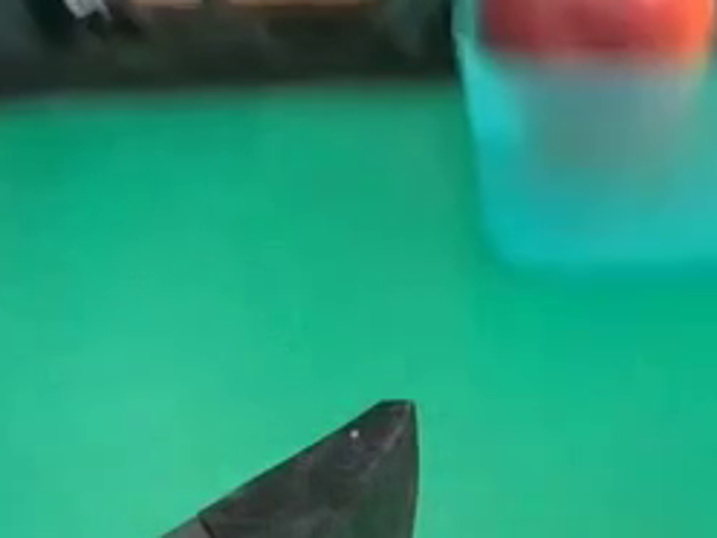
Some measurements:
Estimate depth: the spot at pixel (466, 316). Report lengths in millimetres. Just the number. 271
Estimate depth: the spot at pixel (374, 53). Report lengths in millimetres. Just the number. 389
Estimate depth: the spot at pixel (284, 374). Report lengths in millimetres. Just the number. 257
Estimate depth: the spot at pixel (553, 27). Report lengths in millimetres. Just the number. 279
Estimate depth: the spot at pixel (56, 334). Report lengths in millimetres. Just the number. 281
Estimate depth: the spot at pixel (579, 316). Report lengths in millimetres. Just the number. 266
